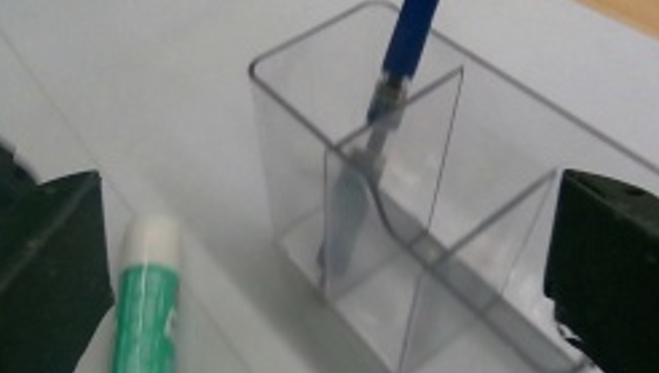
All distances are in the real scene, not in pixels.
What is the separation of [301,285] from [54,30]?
0.831 feet

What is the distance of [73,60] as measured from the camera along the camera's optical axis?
35.1 centimetres

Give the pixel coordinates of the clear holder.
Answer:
[513, 213]

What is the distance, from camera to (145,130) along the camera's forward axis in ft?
1.025

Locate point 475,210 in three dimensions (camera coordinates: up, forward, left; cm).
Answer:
(-0.9, 23.1, -5.5)

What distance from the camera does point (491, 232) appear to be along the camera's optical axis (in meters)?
0.178

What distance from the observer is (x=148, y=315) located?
21.8 cm

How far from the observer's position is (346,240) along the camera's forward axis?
192mm

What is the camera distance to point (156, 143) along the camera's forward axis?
1.006ft

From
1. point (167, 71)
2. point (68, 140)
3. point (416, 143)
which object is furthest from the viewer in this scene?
point (167, 71)

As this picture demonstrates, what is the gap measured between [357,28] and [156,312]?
0.131 metres

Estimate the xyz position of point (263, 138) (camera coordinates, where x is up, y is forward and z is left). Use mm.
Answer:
(17, 207, 24)

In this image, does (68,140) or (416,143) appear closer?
(416,143)

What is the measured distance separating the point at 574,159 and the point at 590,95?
0.168 metres

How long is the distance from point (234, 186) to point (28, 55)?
0.593 feet

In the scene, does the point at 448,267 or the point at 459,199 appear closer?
the point at 448,267

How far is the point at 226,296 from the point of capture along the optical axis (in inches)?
9.83

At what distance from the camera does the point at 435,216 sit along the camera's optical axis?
25.0 cm
